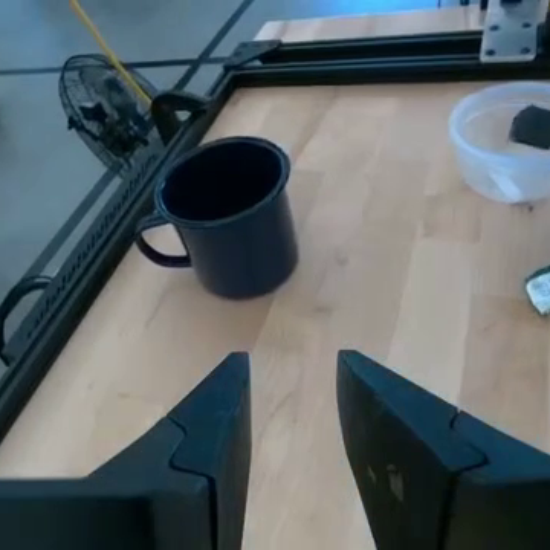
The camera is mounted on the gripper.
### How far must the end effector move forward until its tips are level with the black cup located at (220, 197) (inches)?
Around 12.2 in

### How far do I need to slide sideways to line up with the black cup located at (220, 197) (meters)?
0.031 m to the left

